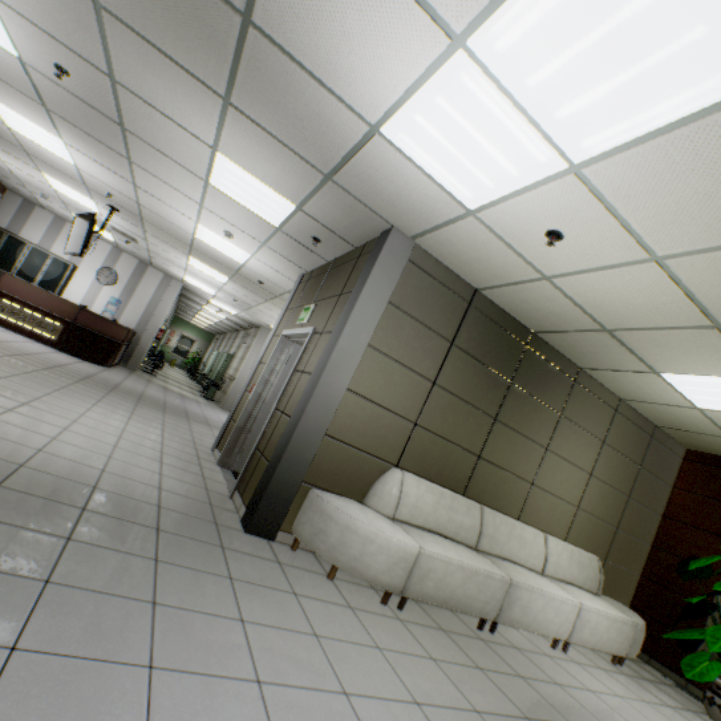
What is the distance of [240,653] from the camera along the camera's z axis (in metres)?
2.10

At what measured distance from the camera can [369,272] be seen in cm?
431

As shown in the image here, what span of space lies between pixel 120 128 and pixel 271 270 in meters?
3.20

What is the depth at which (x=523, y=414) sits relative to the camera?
5219 millimetres

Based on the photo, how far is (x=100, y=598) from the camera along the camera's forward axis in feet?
6.82

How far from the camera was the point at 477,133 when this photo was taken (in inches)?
109

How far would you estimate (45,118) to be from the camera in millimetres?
6103

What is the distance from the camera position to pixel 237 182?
5156 millimetres

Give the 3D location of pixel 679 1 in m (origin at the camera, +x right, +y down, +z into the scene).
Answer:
(1.24, -1.38, 1.69)

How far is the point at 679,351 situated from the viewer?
402cm

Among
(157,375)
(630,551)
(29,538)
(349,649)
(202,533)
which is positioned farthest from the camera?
(157,375)

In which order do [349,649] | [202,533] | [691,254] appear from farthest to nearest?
[202,533] → [691,254] → [349,649]

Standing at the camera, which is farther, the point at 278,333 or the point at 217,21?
the point at 278,333

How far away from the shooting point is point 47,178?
9344 millimetres

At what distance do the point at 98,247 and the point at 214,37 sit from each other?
1283cm

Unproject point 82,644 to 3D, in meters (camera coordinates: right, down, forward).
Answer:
(-1.14, 1.18, 1.74)

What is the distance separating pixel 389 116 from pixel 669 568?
24.0ft

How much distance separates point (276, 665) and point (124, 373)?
11.8 metres

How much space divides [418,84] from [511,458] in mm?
4131

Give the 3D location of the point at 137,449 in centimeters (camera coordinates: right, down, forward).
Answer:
(-260, 106, 504)

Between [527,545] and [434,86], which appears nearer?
[434,86]

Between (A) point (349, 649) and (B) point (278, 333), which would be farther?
(B) point (278, 333)

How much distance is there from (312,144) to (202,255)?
21.4 feet
